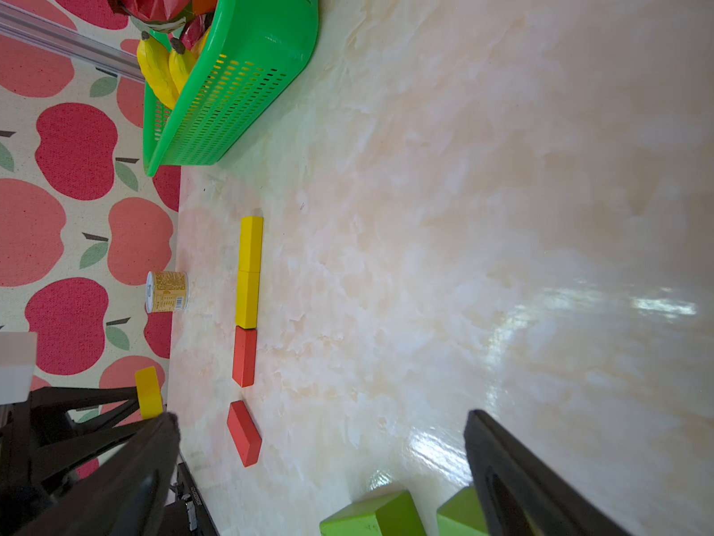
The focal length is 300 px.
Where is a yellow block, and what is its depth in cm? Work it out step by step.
Position in the image: (249, 278)
Endpoints: (245, 328), (249, 272)
Size in pixels = sqrt((249 - 245)^2 + (328 - 272)^2) = 56 px
Physical size: about 6.0 cm
Depth = focal length * physical size / size in pixels = 300 * 6.0 / 56 = 32.1 cm
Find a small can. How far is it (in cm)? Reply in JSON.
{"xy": [165, 283], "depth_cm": 57.4}
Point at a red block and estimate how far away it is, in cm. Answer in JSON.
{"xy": [240, 423], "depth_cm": 34.0}
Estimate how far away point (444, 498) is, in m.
0.162
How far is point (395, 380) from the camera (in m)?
0.191
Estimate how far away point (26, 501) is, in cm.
18.4
